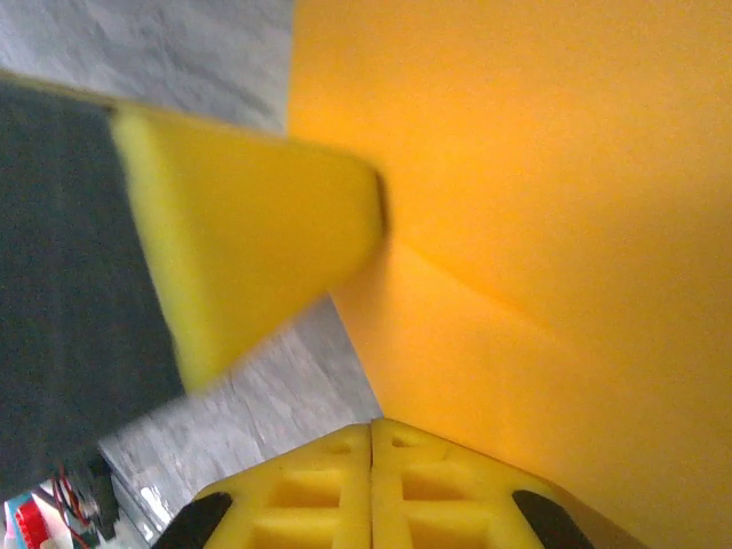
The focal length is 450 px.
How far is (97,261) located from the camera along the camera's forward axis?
51mm

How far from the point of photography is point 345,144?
7.9 cm

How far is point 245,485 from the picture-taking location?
6.7cm

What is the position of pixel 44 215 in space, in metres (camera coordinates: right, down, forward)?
(-0.035, -0.006, 0.048)

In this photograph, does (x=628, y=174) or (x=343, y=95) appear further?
(x=343, y=95)

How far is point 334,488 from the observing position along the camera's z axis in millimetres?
71

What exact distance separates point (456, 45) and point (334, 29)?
24mm

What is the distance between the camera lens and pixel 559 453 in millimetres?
67

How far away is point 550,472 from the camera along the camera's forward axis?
6.9 centimetres

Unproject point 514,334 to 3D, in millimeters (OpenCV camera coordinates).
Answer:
(22, 9, 67)

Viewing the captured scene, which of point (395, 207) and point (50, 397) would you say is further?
point (395, 207)

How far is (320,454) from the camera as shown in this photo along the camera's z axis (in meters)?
0.076

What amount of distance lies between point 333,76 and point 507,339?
0.173 ft

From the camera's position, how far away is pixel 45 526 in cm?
62.8

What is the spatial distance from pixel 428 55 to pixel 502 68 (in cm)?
1.2

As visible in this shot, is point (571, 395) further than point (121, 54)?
No

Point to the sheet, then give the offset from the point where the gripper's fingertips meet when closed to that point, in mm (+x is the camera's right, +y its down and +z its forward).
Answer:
(549, 170), offset (23, -49, -36)

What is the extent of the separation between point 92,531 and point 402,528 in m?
0.381
